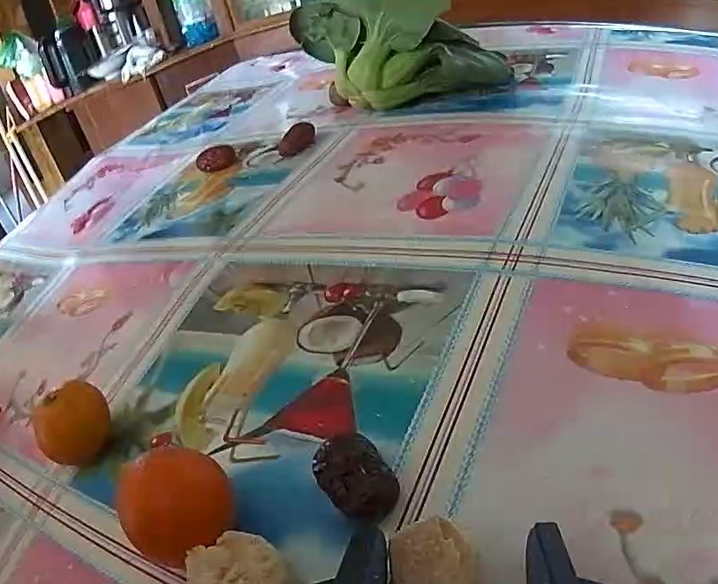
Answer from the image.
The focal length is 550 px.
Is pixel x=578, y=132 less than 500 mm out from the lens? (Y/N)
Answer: Y
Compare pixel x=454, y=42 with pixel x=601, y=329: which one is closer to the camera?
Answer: Pixel x=601, y=329
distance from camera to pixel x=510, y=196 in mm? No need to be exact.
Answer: 236 mm
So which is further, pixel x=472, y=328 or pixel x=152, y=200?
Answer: Pixel x=152, y=200
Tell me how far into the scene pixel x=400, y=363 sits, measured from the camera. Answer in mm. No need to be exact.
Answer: 173 mm
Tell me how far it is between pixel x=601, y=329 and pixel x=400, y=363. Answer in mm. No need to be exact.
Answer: 66 mm
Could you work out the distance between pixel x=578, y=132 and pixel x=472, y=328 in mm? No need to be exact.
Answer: 165 mm
